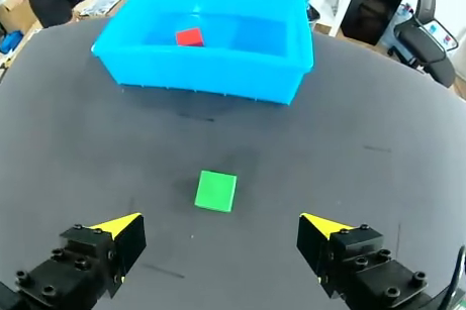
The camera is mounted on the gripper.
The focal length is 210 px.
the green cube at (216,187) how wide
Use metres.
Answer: 0.029 metres
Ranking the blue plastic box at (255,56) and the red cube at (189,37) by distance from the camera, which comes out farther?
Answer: the red cube
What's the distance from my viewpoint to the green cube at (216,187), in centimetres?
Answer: 16.8 centimetres
